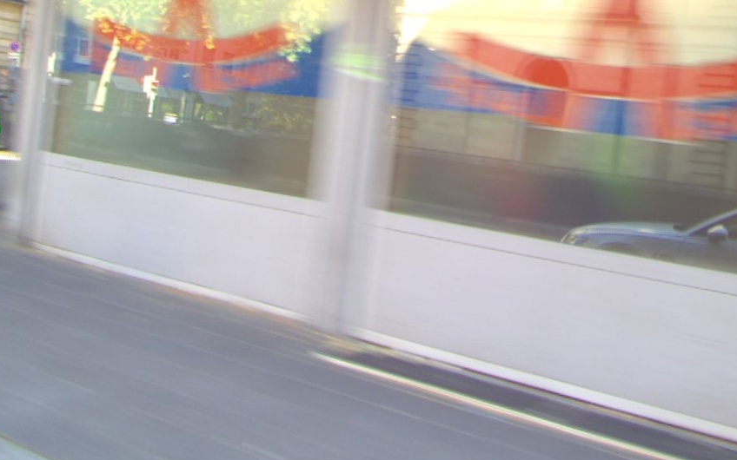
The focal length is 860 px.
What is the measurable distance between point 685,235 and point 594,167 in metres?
1.22

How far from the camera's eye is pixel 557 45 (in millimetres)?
4823

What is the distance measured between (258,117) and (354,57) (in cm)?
508

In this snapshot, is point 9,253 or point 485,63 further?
point 9,253

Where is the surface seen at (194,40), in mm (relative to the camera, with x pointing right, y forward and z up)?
(-1297, 6375, 1366)

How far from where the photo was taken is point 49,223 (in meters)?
7.21

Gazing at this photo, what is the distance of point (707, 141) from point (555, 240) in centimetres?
111

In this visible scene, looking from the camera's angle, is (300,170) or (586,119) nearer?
(586,119)

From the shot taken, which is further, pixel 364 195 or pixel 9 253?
pixel 9 253

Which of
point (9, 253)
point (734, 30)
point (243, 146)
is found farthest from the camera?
point (243, 146)

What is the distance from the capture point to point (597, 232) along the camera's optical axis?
541 centimetres

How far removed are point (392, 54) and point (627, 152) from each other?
164 centimetres

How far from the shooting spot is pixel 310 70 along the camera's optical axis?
5741 millimetres

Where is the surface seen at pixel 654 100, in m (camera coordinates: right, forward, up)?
(1.55, 4.52, 0.67)

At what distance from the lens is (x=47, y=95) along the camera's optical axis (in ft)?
23.8

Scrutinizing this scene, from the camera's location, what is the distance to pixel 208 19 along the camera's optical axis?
20.6 feet

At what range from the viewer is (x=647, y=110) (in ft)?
14.8

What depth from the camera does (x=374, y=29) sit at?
5.38 meters

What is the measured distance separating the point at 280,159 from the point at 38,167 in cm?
349

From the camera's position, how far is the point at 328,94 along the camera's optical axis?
5.65 metres

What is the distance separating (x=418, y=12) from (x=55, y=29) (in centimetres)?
348

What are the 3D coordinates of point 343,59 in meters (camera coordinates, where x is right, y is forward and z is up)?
(-0.16, 5.52, 1.07)

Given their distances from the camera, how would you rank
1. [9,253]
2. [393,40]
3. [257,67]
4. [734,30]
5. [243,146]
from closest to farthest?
[734,30], [393,40], [257,67], [9,253], [243,146]
